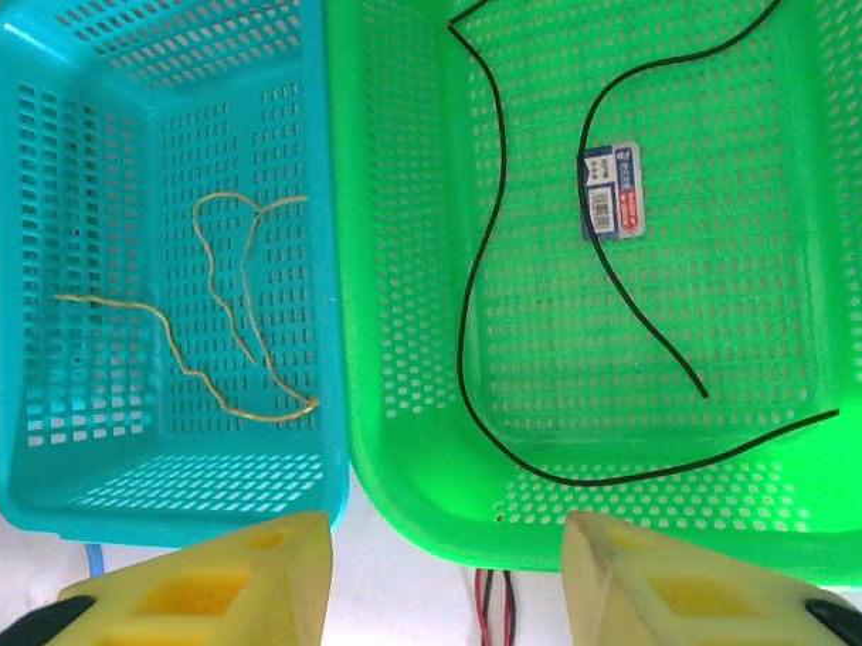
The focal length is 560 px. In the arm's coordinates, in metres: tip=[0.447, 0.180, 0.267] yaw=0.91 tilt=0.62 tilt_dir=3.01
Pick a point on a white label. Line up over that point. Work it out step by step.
White label: pixel (613, 187)
Spot straight below the gripper: (588, 421)
Gap right in the image ≈ 0.015 m
Gap up in the image ≈ 0.136 m
Image right, in the arm's axes = (cos(yaw), sin(yaw)) = (cos(0.91), sin(0.91)) = (0.614, 0.790)
Image up, in the arm's axes = (-sin(yaw), cos(yaw)) = (-0.790, 0.614)
Move = gap right × image right + gap up × image up = 0.015 × (0.614, 0.790) + 0.136 × (-0.790, 0.614) = (-0.098, 0.095) m
New position = tip + move = (0.447, 0.180) + (-0.098, 0.095) = (0.349, 0.275) m
Length of the move = √((-0.098)² + 0.095²) = 0.136 m
Lined up before the move (within 0.02 m)? 0.136 ≥ 0.02, so no
